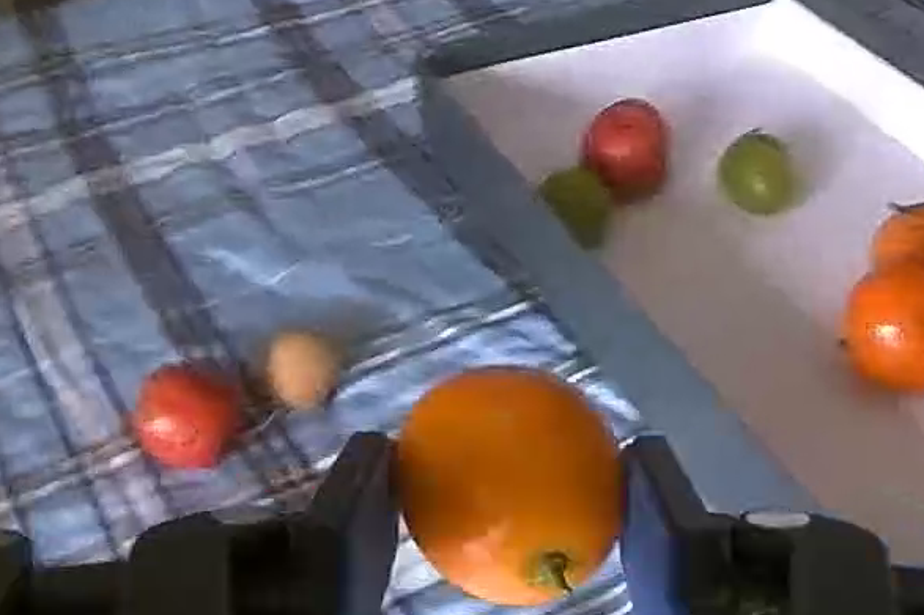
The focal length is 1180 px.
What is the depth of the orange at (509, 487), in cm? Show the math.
True size ≈ 3.0 cm
Edge pixels: (509, 368), (509, 604)
Size in pixels = 604 − 368 = 236 px
Distance from the camera = focal length × true size ÷ size in pixels = 1180 × 3.0 ÷ 236 = 15.0 cm
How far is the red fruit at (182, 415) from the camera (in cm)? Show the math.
True size ≈ 3.0 cm
Edge pixels: (136, 405), (240, 428)
Size in pixels = √((240 − 136)² + (428 − 405)²) = 107 px
Distance from the camera = focal length × true size ÷ size in pixels = 1180 × 3.0 ÷ 107 = 33.1 cm
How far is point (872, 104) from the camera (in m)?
0.461
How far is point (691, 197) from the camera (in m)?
0.422
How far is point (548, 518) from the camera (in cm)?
13.7
